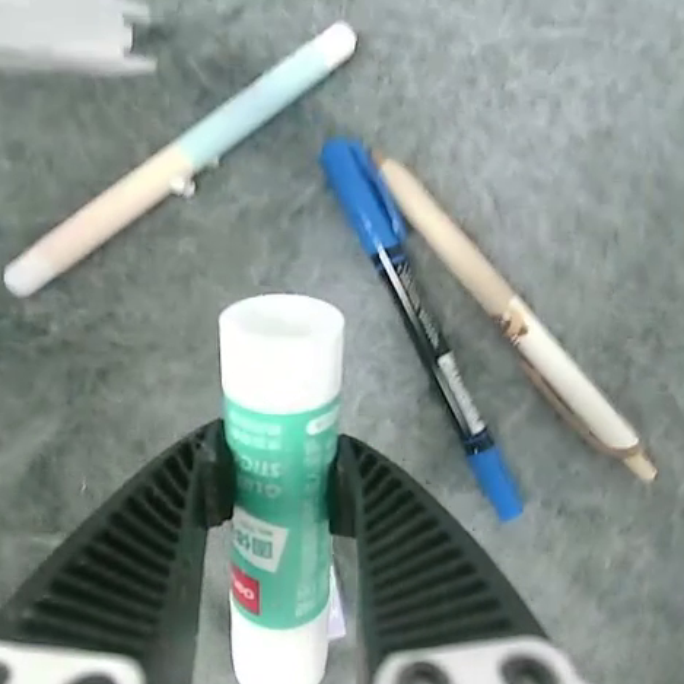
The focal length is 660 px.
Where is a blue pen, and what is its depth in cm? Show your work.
Pixel: (356, 183)
Opposite edges: (335, 139), (521, 513)
Span in pixels = √((521 - 335)² + (513 - 139)²) = 418 px
Actual span ≈ 14.5 cm
Depth = focal length × actual span / span in pixels = 660 × 14.5 / 418 = 22.9 cm
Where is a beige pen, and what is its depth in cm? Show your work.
Pixel: (550, 366)
Opposite edges: (381, 170), (648, 480)
Span in pixels = √((648 - 381)² + (480 - 170)²) = 409 px
Actual span ≈ 14.3 cm
Depth = focal length × actual span / span in pixels = 660 × 14.3 / 409 = 23.1 cm
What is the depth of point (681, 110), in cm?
23.9
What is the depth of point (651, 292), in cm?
23.5
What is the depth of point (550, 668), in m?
0.075
